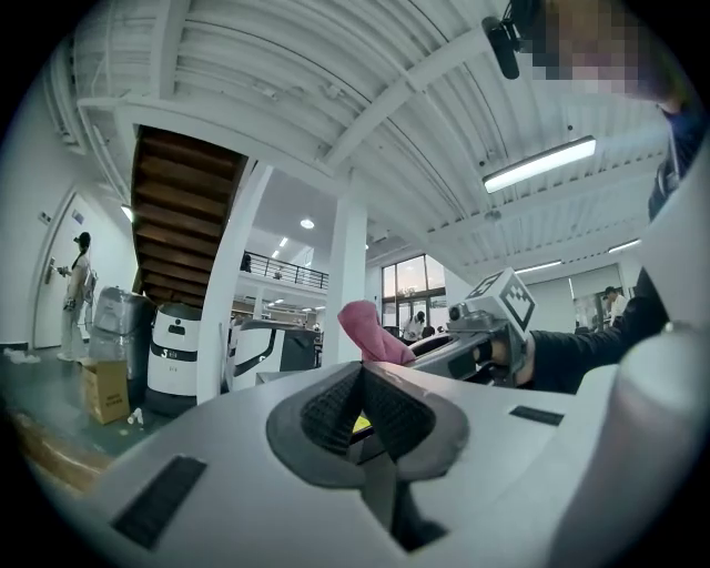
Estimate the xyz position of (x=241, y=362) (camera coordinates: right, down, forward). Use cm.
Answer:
(-96.6, 68.9, 112.6)

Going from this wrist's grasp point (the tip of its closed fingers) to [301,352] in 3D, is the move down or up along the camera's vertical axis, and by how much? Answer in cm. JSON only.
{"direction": "down", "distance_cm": 61.0}

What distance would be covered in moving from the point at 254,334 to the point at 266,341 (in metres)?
0.117

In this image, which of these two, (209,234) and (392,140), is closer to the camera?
(392,140)

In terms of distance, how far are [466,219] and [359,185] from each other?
5.559 ft

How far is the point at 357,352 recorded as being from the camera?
4.036 ft

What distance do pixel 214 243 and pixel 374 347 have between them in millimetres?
2538

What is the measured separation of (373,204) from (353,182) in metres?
0.337

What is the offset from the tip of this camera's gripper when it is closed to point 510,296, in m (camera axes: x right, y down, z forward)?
(0.160, -0.033, 0.036)

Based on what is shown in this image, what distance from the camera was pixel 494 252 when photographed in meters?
3.053

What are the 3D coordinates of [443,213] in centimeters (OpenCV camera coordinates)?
(123.6, -95.7, 220.7)

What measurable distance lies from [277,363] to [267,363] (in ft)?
0.276

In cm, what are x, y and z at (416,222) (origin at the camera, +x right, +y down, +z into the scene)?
(87.8, -85.8, 239.4)

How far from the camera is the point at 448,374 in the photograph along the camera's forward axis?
13.6 centimetres

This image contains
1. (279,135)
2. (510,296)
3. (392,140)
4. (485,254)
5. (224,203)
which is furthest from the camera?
(485,254)

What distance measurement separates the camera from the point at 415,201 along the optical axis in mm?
2047

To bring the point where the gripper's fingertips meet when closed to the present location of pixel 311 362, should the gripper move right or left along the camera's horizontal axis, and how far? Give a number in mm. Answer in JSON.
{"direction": "left", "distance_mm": 447}

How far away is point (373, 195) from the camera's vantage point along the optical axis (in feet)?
5.845

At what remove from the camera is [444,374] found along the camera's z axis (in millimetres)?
139

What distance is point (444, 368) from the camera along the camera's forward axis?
137 millimetres

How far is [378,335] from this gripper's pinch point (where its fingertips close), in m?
0.043

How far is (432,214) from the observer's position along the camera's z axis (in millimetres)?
2262

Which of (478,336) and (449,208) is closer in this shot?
(478,336)

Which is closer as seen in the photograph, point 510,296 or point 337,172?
point 510,296

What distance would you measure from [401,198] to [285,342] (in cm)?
211.0

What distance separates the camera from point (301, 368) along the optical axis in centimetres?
134.8

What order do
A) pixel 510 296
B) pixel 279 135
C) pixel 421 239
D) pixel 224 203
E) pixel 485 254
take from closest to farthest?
1. pixel 510 296
2. pixel 279 135
3. pixel 224 203
4. pixel 421 239
5. pixel 485 254
